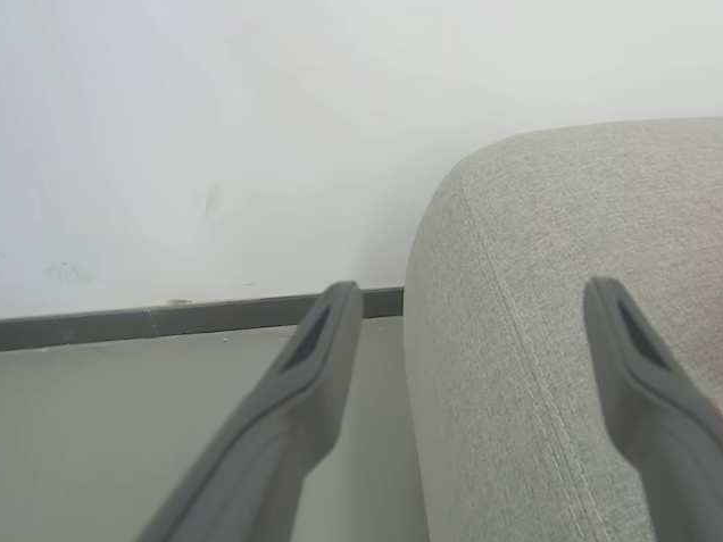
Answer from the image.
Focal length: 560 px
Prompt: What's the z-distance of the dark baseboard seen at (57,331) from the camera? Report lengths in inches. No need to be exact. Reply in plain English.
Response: Measured from the camera, the dark baseboard seen at (57,331) is 33 inches away.

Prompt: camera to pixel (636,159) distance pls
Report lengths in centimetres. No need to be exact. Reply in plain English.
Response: Pixel (636,159) is at a depth of 37 centimetres.

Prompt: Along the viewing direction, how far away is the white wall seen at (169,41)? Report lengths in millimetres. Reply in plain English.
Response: The distance between the lens and the white wall seen at (169,41) is 612 millimetres.

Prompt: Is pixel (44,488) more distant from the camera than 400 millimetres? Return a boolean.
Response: True

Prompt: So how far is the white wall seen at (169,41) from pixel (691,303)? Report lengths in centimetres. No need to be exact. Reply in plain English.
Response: The white wall seen at (169,41) and pixel (691,303) sit about 55 centimetres from each other.

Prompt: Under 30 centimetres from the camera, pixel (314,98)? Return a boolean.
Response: False

